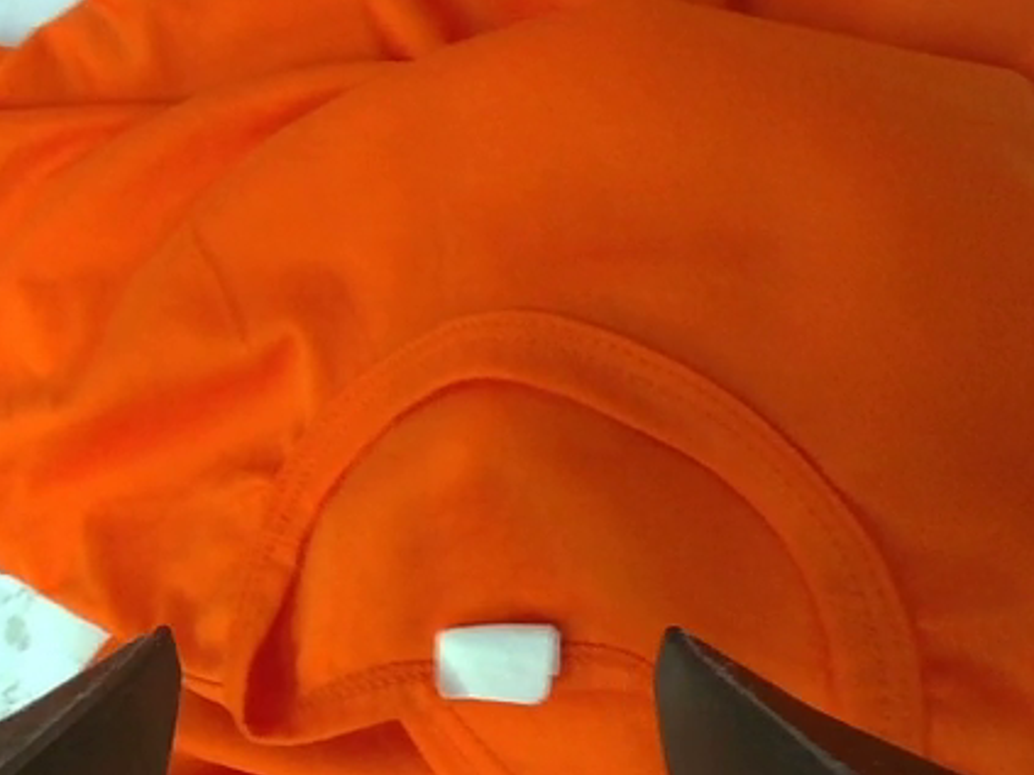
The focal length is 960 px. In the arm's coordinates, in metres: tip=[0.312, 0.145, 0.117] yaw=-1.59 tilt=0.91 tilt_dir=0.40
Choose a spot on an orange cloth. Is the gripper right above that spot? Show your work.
Orange cloth: pixel (336, 304)
Where the gripper would land: (551, 607)
Error right in the picture ≈ -0.055 m
Error up in the picture ≈ 0.069 m
Picture right, in the arm's axes = (cos(yaw), sin(yaw)) = (cos(-1.59), sin(-1.59)) = (-0.019, -1.000)
Picture up, in the arm's axes = (-sin(yaw), cos(yaw)) = (1.000, -0.019)
Move = error right × picture right + error up × picture up = -0.055 × (-0.019, -1.000) + 0.069 × (1.000, -0.019) = (0.070, 0.054) m
Goal = tip + move = (0.312, 0.145) + (0.070, 0.054) = (0.382, 0.199) m
Distance to move = √(0.070² + 0.054²) = 0.088 m
Lined up (within 0.02 m)? 0.088 ≥ 0.02, so no
